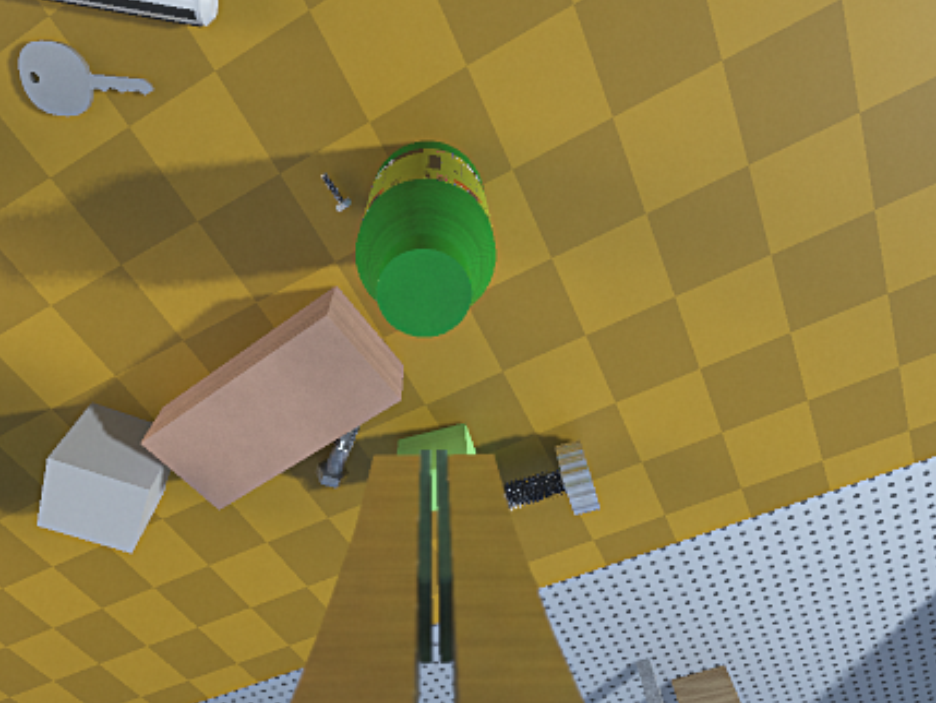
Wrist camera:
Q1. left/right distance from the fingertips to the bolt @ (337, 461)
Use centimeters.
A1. For the bolt @ (337, 461): 5 cm left.

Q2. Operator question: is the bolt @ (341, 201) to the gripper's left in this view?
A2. yes

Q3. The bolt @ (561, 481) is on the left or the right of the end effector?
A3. Looks like right.

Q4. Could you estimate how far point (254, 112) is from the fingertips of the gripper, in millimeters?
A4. Estimated at 234 mm.

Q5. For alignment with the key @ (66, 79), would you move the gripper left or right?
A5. Looks like left.

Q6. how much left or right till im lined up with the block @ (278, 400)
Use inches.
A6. It's 3 in left.

